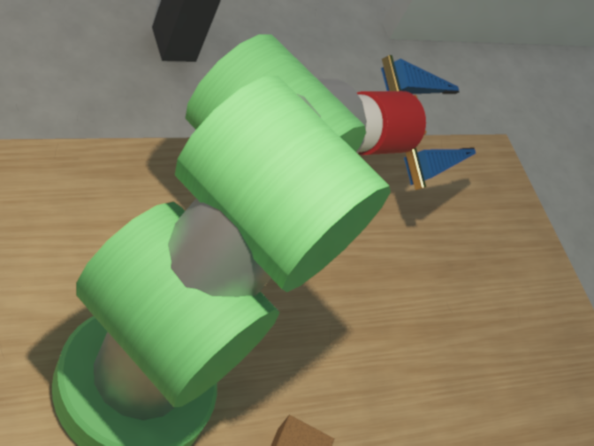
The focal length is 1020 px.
What's nearer the camera in this picture, point [418, 90] or point [140, 227]?
point [140, 227]
Next: point [538, 56] or point [256, 59], which is closer to the camera?
point [256, 59]
Check if point [80, 375] is closer to camera than point [457, 188]. (Y/N)
Y
Say the depth of point [87, 434]. (in cm) Round it. Digits only.
80
Let me check the distance from point [87, 434] to point [457, 188]. (in cm) Round it. Digits only.
54
